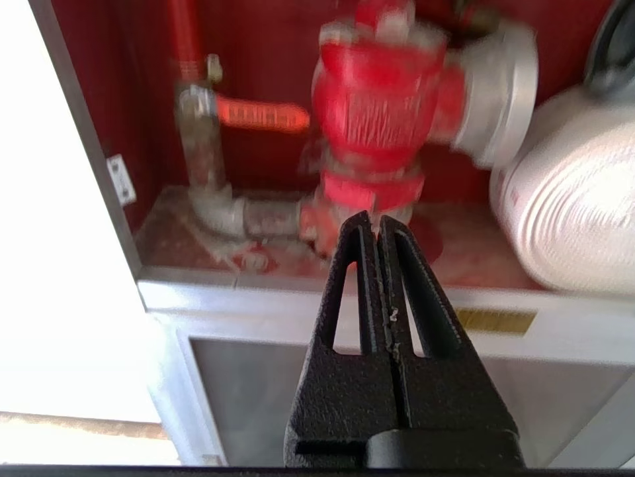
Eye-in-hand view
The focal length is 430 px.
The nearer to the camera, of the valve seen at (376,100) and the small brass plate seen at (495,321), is the valve.
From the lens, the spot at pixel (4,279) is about 748 mm away.
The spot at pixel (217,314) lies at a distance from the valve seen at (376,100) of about 238 mm.
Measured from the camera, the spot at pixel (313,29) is 384 mm away.
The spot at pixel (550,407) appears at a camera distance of 470 mm.
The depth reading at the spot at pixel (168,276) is 389 mm.
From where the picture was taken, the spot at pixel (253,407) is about 518 mm away.
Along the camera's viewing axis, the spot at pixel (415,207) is 483 mm out.
